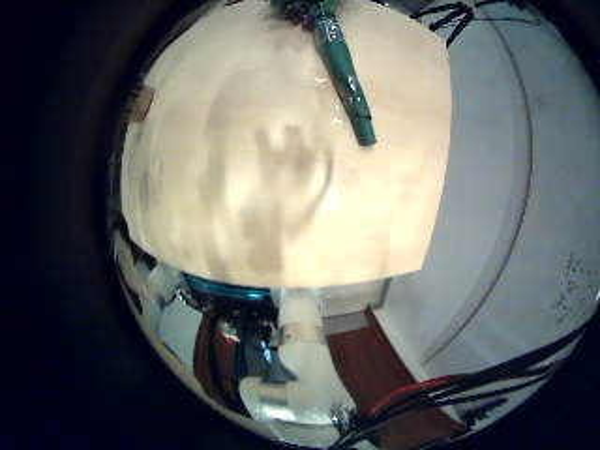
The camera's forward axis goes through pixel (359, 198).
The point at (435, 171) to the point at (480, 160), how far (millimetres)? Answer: The straight-line distance between the point at (435, 171) and the point at (480, 160) is 559 millimeters.
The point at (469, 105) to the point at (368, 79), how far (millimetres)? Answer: The straight-line distance between the point at (469, 105) and the point at (368, 79) is 806 millimeters.
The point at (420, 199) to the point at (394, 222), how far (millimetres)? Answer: The straight-line distance between the point at (420, 199) and the point at (394, 222) is 86 millimeters.
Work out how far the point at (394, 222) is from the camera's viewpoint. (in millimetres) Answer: The point at (394, 222) is at a depth of 308 millimeters.
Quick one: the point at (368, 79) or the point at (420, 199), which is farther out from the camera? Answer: Between the point at (420, 199) and the point at (368, 79), the greater distance from the camera belongs to the point at (420, 199).
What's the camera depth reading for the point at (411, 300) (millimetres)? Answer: The distance from the camera to the point at (411, 300) is 953 millimeters.
